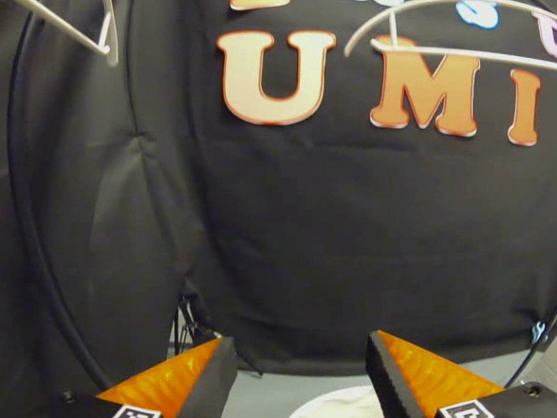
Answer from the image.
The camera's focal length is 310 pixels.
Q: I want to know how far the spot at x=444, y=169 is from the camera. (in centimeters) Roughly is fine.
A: I'd say 77 cm.
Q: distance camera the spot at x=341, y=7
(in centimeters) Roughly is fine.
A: It's 69 cm away.
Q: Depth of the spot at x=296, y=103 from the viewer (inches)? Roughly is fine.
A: 31 in or so.
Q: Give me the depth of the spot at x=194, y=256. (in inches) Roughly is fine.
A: 38 in from the camera.
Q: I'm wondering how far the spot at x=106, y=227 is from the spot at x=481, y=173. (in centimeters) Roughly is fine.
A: About 107 cm apart.
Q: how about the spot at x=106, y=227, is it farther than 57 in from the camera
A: No.
